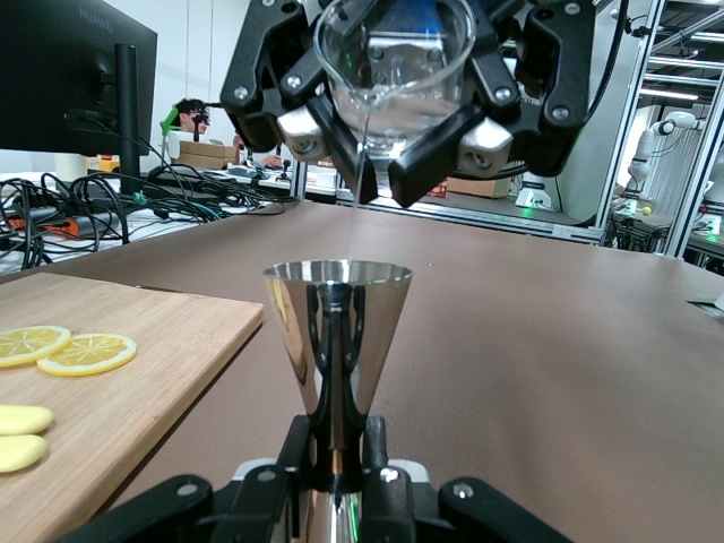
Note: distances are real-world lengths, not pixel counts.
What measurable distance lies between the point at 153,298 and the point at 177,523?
36.1cm

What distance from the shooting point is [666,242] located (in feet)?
4.387

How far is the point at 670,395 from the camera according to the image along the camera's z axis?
0.406 m

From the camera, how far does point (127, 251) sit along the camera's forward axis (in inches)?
24.79

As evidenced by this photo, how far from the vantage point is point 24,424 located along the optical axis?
21.9 cm

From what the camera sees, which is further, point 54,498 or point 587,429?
point 587,429

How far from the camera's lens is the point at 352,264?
0.521 feet

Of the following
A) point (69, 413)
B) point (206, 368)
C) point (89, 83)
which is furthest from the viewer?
point (89, 83)

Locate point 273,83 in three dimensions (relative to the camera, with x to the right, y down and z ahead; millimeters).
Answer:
(-46, -96, 216)

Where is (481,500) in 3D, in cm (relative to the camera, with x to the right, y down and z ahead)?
(2.8, 5.4, 10.5)

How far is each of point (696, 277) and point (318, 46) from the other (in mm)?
1197

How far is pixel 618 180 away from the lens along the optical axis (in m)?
1.905

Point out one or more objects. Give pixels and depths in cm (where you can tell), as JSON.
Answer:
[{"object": "clear glass beaker", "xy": [393, 67]}, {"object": "steel double-cone jigger", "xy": [337, 328], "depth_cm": 12.0}]

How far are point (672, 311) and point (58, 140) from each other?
1.155m

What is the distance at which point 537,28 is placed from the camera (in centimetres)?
19.3

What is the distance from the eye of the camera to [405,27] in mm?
187

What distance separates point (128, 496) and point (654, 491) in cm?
30.4

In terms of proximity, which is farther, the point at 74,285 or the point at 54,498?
the point at 74,285
